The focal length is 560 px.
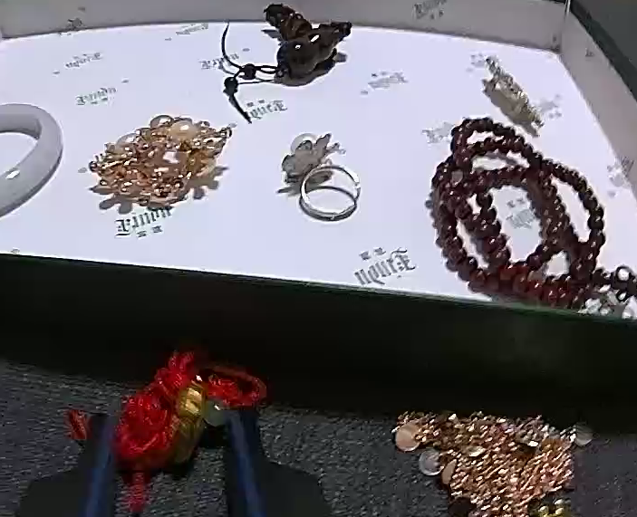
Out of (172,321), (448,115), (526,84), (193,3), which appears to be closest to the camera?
(172,321)

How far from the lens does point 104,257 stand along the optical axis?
162mm

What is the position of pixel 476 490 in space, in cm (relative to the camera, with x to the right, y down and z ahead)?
(3.9, 5.2, 11.8)

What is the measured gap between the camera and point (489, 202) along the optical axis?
0.551ft

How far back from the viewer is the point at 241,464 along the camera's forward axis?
0.099 metres

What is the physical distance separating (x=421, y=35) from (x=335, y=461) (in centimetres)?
22.2

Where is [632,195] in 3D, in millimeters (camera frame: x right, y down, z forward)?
(126, -26, 194)

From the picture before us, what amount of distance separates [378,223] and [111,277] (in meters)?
0.089

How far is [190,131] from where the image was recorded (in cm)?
18.7

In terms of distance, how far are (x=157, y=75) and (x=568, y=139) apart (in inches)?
7.22

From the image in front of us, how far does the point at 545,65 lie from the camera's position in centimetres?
25.8

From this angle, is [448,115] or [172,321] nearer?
[172,321]

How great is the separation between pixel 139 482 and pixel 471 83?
0.211m

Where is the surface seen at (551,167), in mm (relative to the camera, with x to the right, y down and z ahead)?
(83, -31, 181)

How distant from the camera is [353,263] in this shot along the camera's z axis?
0.539ft

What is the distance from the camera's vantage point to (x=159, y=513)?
11.2 cm

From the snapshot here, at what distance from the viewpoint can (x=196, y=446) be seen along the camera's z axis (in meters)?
0.123

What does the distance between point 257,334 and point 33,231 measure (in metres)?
0.095

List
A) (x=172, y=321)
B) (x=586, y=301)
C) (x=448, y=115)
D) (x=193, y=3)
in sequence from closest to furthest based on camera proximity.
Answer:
(x=172, y=321) → (x=586, y=301) → (x=448, y=115) → (x=193, y=3)

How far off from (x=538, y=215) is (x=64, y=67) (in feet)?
0.743

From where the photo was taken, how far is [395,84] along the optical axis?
9.20 inches

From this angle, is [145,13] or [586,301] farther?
[145,13]

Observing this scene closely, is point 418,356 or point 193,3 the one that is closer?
point 418,356
